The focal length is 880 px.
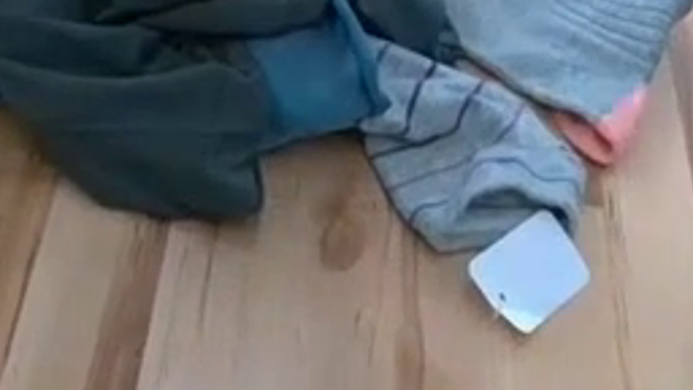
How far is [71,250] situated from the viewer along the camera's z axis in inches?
12.52

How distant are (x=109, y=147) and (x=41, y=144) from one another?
37 millimetres

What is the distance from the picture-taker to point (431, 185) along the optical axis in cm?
35.8

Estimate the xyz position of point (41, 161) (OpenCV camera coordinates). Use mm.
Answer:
(-118, -13, 341)

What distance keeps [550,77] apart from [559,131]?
0.092ft

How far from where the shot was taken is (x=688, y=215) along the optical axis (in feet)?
1.26

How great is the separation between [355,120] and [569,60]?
123 millimetres

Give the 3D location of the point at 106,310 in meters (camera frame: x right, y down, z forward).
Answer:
(-0.084, 0.041, 0.305)

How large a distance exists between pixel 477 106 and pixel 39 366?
20.2 cm

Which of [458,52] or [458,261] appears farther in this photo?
[458,52]

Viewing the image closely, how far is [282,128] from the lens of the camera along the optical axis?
344 millimetres

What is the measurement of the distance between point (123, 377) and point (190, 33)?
132 mm

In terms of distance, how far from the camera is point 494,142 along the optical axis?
37.0 centimetres

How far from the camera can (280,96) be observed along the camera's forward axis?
34.3cm

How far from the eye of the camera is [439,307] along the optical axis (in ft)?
1.09

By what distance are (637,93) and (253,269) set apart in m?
0.20

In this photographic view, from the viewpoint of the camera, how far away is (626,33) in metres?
0.42

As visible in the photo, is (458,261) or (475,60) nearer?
(458,261)

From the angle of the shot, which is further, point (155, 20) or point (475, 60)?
point (475, 60)

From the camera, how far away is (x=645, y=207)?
0.38 meters

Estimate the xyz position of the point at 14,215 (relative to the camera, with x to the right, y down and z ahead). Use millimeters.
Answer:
(-123, 8, 323)
